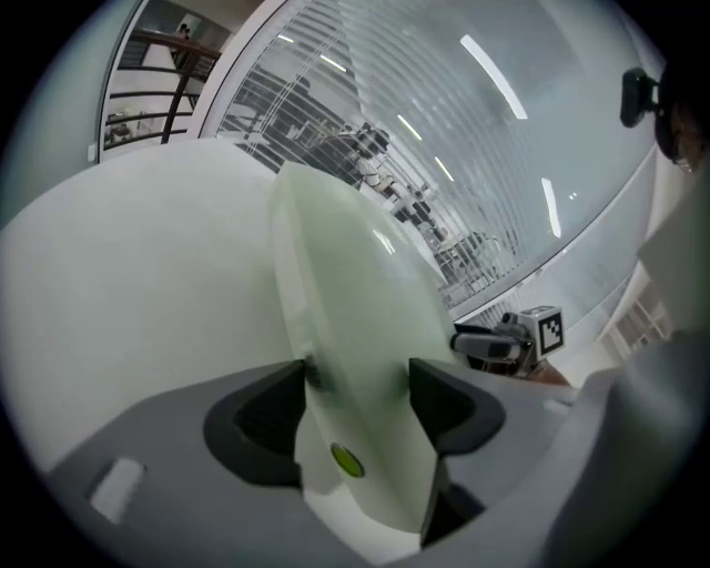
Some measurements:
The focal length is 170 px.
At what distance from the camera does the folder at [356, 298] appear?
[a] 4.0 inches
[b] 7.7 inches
a
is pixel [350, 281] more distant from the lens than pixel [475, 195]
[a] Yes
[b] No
b
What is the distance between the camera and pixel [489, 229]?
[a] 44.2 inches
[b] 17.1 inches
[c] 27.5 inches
b
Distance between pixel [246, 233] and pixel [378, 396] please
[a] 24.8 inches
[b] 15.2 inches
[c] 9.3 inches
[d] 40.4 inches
c
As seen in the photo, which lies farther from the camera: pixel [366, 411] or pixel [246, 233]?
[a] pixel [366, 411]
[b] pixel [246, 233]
b
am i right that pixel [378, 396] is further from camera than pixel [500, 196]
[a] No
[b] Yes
a
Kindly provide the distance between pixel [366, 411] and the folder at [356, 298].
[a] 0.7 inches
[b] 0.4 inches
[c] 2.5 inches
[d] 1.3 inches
c
